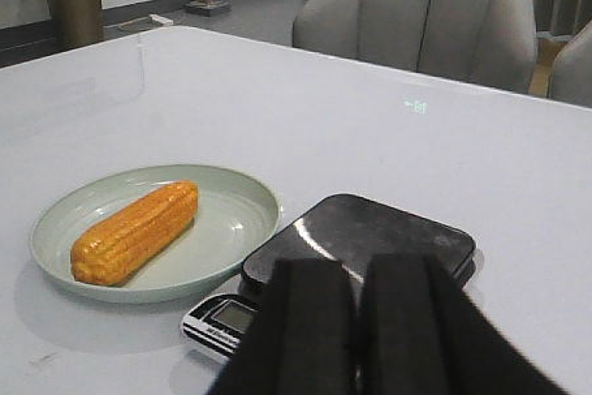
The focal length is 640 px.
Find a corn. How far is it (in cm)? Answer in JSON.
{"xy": [125, 240], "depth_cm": 48.0}
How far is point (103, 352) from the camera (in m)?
0.429
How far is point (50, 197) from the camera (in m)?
0.617
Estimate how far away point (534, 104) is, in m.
0.875
